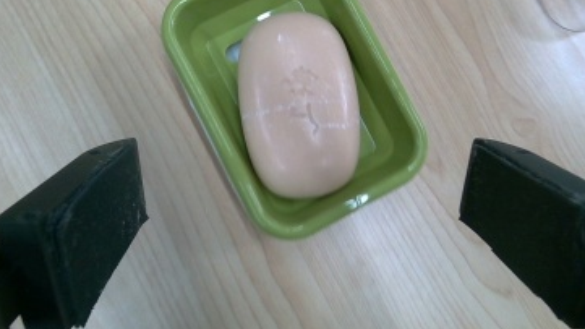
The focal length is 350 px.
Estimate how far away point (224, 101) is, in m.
0.184
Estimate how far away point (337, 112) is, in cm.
16.2
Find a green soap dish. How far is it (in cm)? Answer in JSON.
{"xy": [190, 21], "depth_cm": 17.5}
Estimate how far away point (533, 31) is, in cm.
21.2
